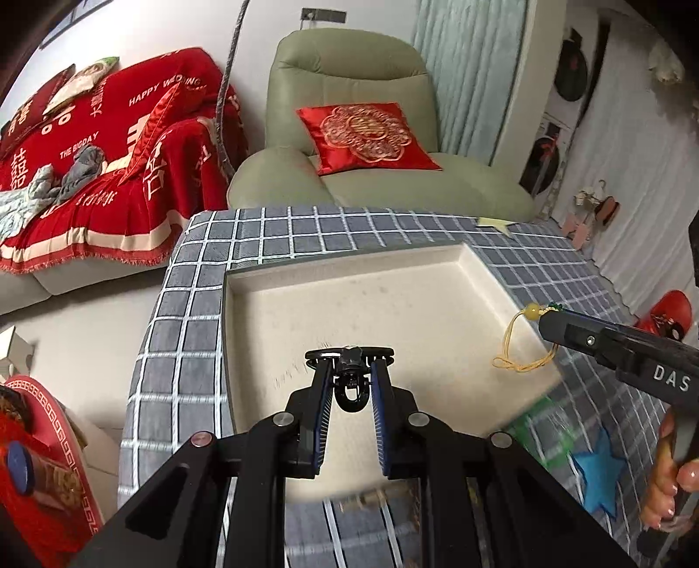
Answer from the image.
Query: Depth reading at the point at (138,340)?
Result: ~75.7 cm
Query: So how far away from us is the point at (294,73) in this picture?
Result: ~79.3 cm
Query: Find the depth of the point at (456,366).
Result: ~23.5 cm
